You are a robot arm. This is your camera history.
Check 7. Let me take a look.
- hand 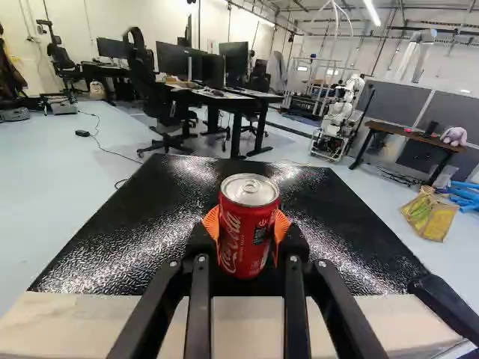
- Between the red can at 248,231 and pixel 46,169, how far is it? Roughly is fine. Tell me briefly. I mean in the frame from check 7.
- Around 2.4m, point to point.
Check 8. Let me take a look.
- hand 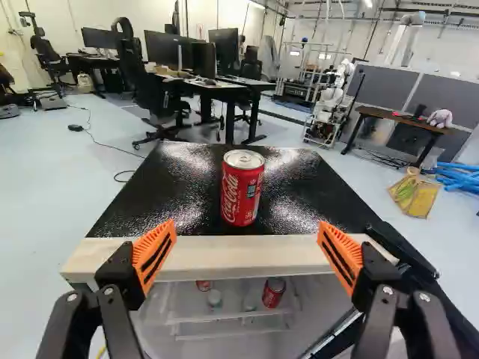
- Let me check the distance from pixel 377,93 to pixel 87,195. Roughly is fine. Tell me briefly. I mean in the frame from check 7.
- Roughly 3.8m in a straight line.
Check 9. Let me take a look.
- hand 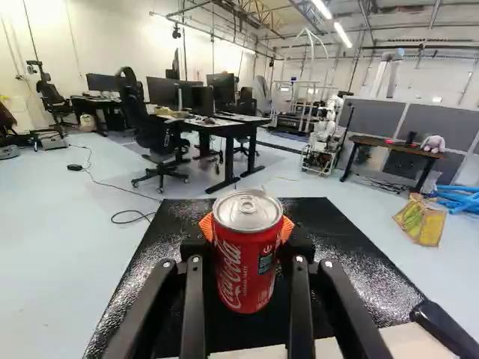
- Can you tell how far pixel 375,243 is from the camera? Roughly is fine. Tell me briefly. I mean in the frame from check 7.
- It's roughly 0.3m from the lens.
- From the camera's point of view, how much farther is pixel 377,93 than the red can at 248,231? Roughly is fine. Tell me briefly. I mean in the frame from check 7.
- About 2.5m further away.
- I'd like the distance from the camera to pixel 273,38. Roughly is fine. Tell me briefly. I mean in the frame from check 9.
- Pixel 273,38 sits about 6.6m away.
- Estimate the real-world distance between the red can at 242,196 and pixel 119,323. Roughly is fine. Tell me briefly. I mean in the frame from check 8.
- Close to 0.2m.
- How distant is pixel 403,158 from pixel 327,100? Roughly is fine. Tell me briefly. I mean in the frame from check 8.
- Looks like 1.5m.
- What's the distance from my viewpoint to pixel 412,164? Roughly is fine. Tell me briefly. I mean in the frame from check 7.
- About 2.6m.
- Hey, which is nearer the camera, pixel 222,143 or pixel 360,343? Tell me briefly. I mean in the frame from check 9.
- Pixel 360,343 is closer.
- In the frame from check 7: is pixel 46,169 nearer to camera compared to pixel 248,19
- yes
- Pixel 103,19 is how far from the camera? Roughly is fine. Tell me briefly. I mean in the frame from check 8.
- I'd say 4.0m.
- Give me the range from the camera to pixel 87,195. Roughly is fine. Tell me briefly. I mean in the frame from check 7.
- Its depth is about 1.4m.
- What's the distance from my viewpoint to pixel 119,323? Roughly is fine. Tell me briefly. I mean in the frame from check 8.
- 0.1m from the camera.
